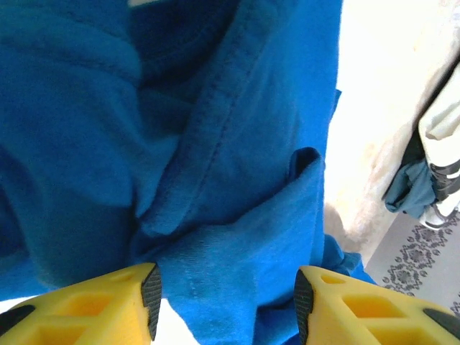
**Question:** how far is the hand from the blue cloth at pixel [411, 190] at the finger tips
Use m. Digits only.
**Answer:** 0.445

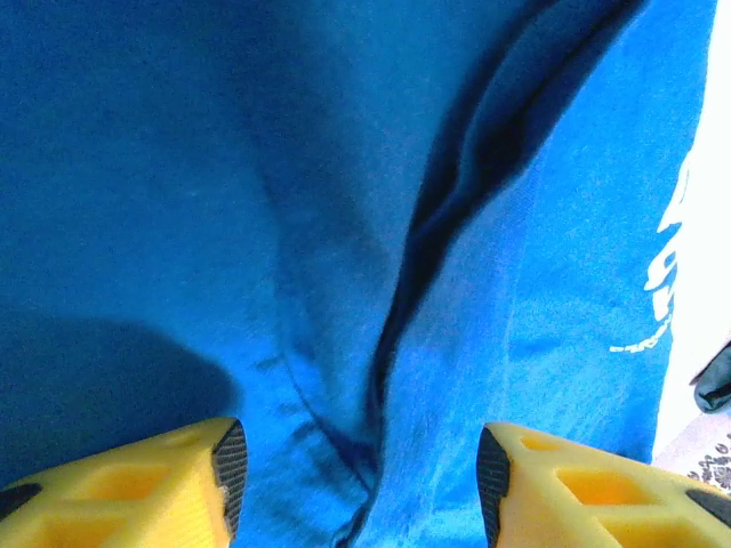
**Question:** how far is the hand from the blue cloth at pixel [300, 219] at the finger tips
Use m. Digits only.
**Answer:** 0.048

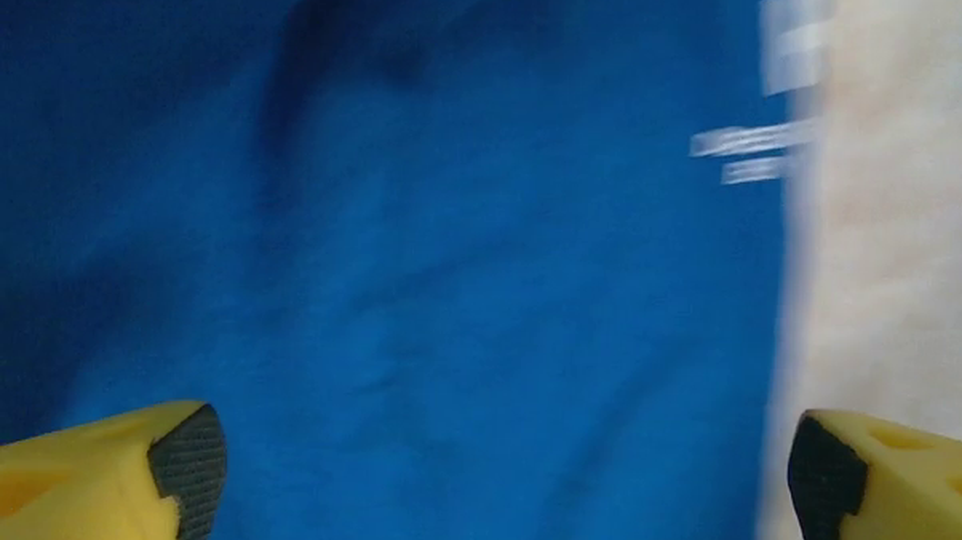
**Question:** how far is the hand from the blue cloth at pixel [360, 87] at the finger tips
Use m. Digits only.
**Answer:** 0.072

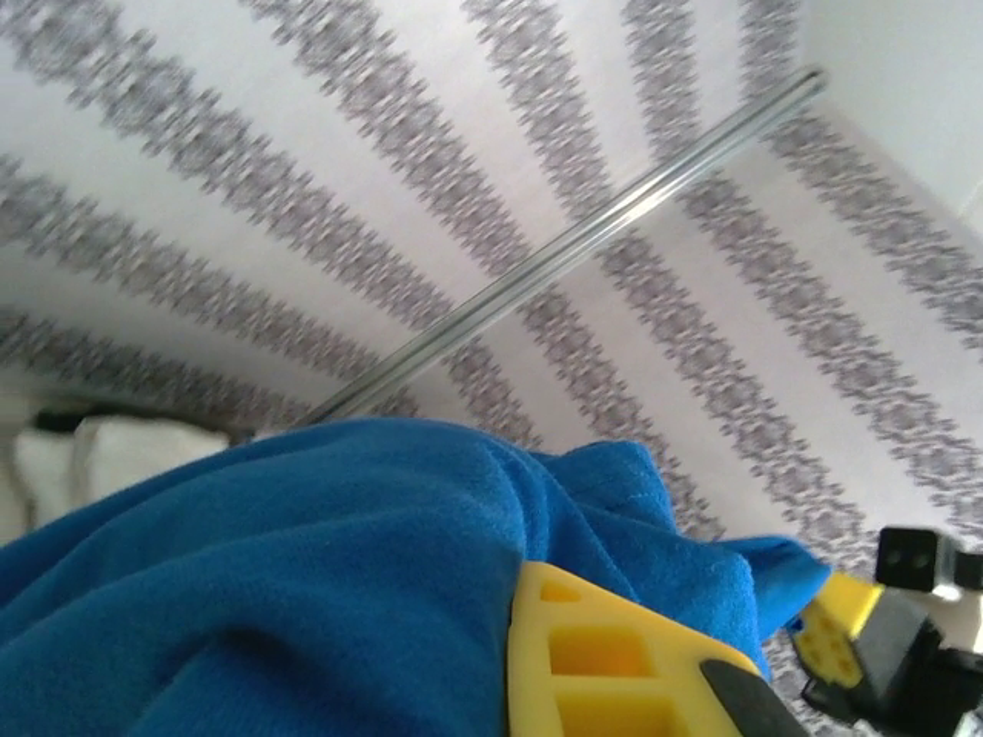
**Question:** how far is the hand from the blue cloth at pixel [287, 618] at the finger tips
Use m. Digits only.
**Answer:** 0.040

